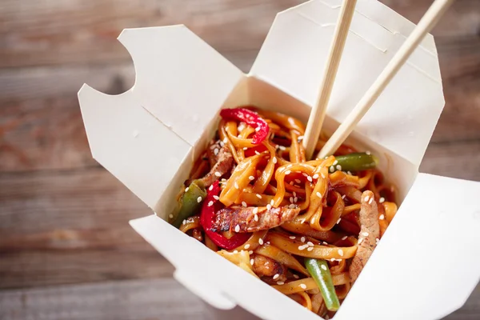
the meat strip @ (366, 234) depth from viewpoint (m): 0.322
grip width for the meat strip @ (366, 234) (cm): 0.9
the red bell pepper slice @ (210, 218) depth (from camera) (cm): 32.9
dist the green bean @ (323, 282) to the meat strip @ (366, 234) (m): 0.027
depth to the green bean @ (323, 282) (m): 0.317
